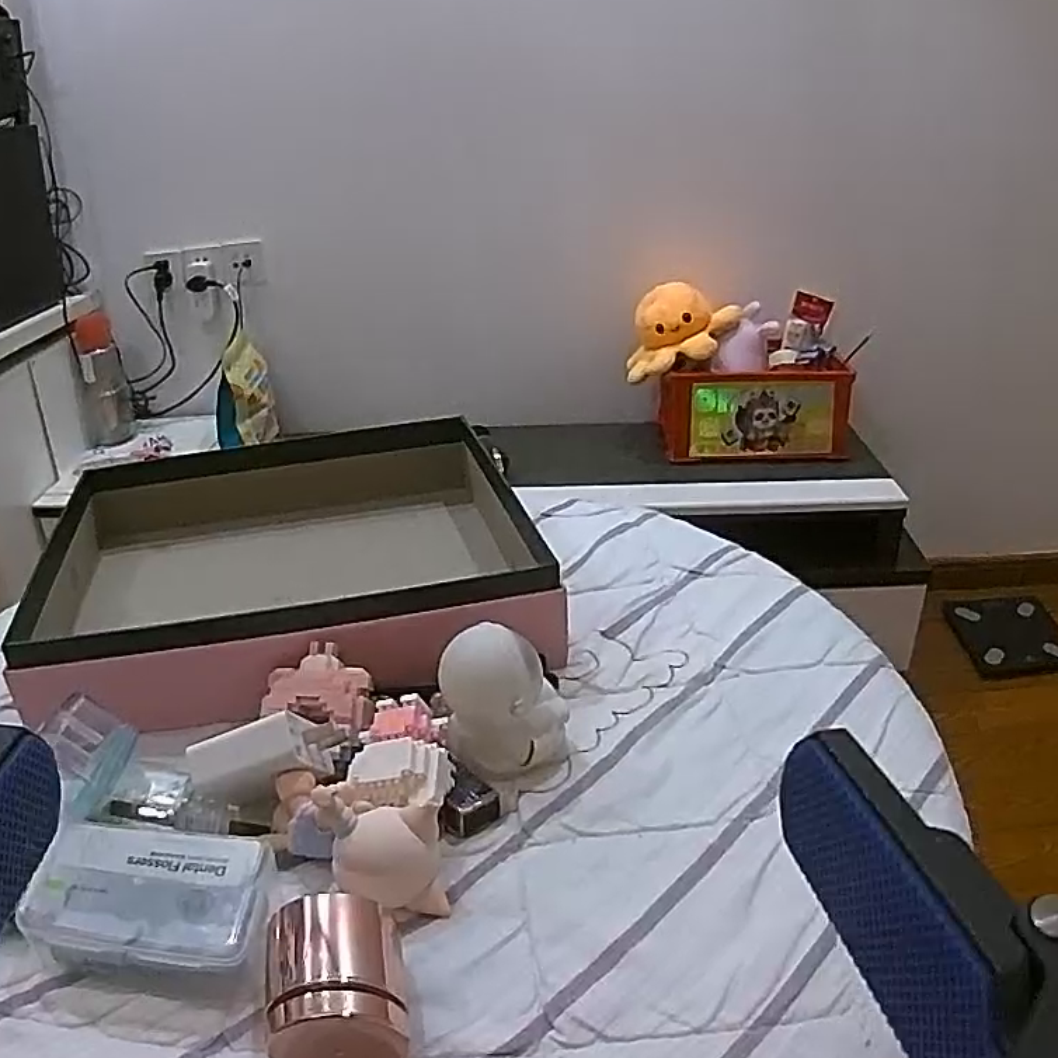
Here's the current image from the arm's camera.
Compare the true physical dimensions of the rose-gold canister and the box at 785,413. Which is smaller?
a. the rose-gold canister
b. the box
a
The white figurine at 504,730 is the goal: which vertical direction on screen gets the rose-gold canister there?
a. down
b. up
b
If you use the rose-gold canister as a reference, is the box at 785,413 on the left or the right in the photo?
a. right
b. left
a
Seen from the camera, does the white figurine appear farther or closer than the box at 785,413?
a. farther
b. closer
b
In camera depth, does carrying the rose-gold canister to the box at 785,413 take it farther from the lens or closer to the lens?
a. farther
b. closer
a
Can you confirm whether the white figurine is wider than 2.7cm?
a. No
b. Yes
b
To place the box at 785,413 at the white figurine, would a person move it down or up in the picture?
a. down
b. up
a
